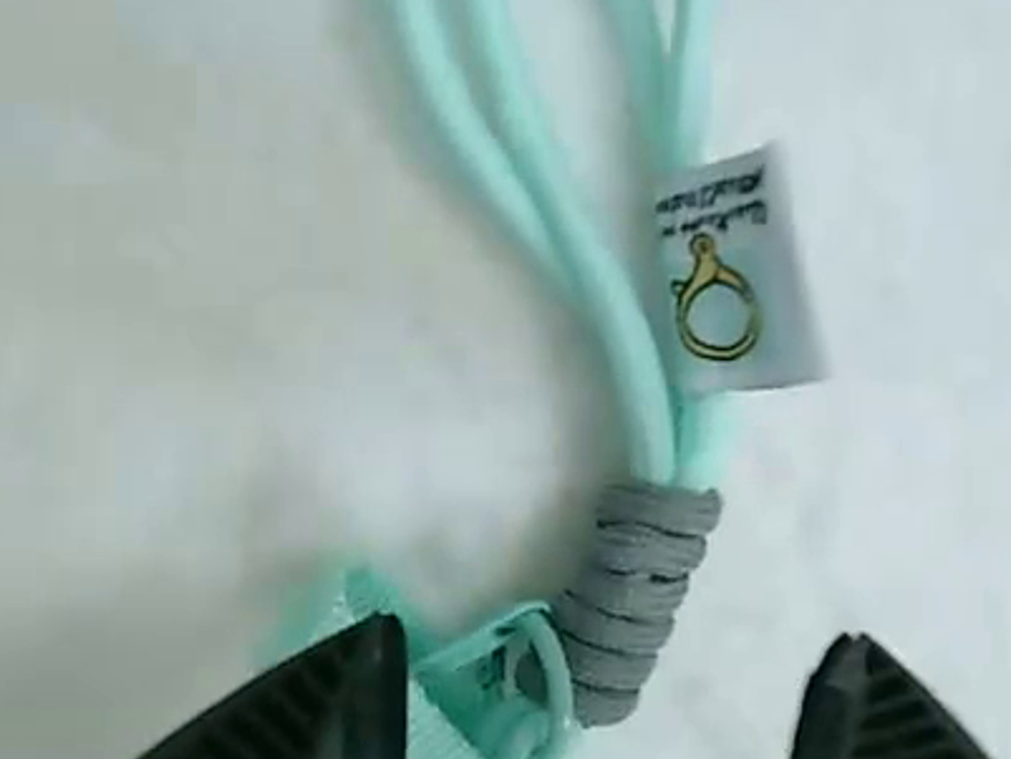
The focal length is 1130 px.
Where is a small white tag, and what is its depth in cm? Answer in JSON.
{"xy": [737, 296], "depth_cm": 15.4}
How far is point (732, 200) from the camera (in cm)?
15.1
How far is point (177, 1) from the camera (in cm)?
15.8
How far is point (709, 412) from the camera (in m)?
0.164
